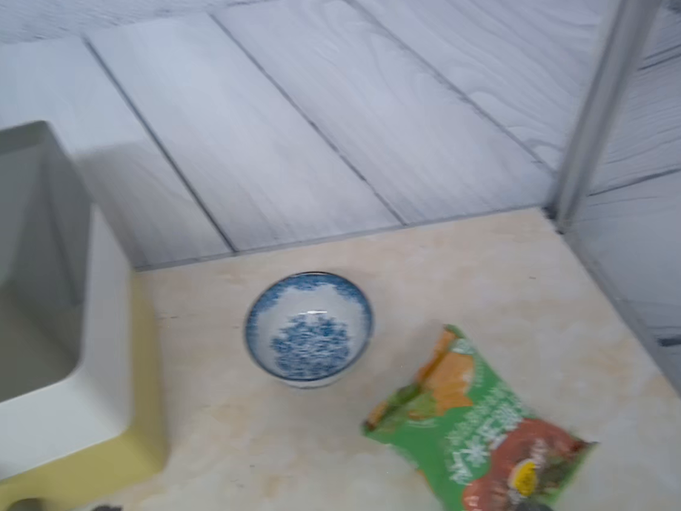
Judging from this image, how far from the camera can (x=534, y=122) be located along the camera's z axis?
19.49 inches

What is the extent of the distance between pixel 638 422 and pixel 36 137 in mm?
509

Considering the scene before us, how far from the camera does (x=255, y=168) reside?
1.557ft

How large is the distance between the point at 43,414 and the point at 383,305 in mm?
305

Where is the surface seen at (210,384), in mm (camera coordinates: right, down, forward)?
(-127, 118, 384)

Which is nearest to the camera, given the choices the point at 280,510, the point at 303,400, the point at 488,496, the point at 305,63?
the point at 488,496

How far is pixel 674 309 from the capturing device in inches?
16.42

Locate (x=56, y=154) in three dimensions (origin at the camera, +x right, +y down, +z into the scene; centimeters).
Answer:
(-21.5, -7.0, 30.1)

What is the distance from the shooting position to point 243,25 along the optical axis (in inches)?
15.72

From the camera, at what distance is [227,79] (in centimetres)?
42.2

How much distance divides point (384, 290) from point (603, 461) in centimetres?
23.2

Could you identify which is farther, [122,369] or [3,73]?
[3,73]

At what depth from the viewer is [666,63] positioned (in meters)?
0.430

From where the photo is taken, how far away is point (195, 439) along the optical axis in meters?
0.348

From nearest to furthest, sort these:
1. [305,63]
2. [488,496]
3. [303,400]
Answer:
[488,496], [303,400], [305,63]

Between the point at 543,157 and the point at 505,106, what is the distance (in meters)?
0.089

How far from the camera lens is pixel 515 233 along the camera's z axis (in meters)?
0.497

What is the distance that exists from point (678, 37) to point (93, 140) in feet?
1.964

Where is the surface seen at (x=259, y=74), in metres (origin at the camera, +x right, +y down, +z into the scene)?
(-0.085, -0.172, 0.424)

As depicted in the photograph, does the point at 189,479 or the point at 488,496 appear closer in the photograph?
the point at 488,496

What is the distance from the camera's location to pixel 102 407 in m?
0.256

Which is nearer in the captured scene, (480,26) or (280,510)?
(280,510)

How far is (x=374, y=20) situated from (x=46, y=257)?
1.138 feet
